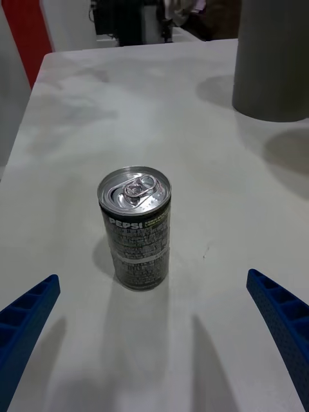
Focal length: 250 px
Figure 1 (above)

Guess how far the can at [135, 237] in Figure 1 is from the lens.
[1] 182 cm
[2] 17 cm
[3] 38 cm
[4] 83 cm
[2]
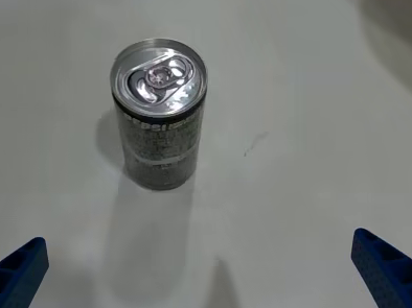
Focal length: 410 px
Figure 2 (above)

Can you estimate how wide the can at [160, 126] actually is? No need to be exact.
5 cm
